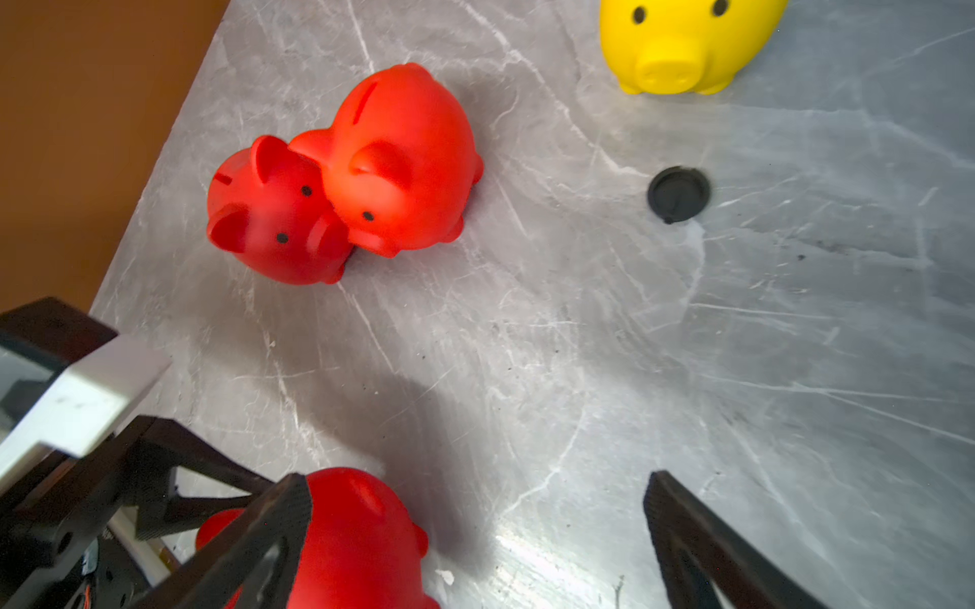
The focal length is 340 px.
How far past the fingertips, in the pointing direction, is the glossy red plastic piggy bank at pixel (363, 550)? 32 millimetres
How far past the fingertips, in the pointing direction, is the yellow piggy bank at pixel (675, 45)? 157 millimetres
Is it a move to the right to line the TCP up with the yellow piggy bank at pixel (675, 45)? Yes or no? Yes
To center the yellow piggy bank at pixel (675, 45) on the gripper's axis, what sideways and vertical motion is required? 104 millimetres right; 119 millimetres up
